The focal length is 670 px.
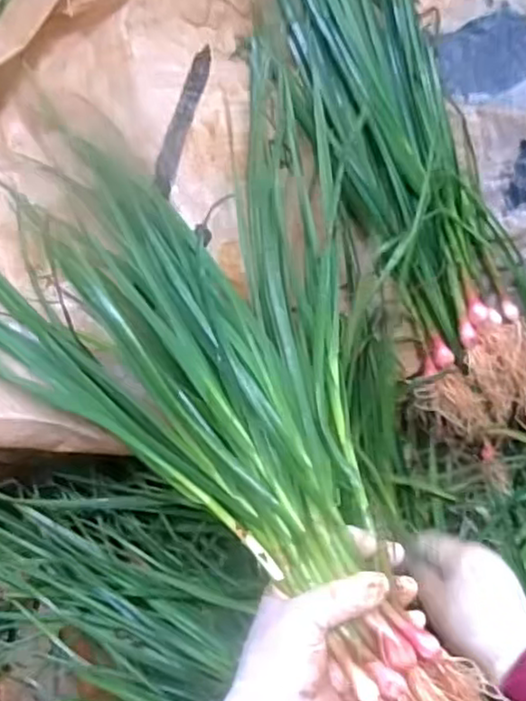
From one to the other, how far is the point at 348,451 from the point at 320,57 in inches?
14.23

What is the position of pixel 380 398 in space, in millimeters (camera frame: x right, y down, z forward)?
(106, 44, 612)

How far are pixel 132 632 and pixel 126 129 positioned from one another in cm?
42.1

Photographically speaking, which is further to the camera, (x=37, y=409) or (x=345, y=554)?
(x=37, y=409)

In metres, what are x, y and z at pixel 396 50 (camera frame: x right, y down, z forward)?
(0.118, -0.268, 0.614)

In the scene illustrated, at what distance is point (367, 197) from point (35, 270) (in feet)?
0.986

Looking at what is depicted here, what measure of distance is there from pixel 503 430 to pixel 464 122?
28.9 centimetres

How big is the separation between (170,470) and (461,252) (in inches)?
13.02

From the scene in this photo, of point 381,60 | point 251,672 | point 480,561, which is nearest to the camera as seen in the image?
point 251,672

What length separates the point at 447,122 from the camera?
601 mm

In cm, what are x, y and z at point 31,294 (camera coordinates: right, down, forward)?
(-20.6, -4.9, 59.1)

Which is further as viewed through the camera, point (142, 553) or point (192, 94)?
point (142, 553)

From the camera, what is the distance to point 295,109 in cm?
59.2

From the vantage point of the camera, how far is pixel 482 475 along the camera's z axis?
0.688 metres

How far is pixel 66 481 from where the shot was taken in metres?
0.656

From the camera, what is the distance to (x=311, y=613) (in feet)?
1.234

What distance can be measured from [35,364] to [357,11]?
425 mm

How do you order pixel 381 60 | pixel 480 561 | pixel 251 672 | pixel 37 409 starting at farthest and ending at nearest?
pixel 381 60 > pixel 37 409 > pixel 480 561 > pixel 251 672

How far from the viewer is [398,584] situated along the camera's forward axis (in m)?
0.396

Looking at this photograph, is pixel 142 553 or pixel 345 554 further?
pixel 142 553

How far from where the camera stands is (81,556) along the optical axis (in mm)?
587

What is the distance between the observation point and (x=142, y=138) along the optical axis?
55.9 centimetres

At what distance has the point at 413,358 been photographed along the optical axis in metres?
0.634
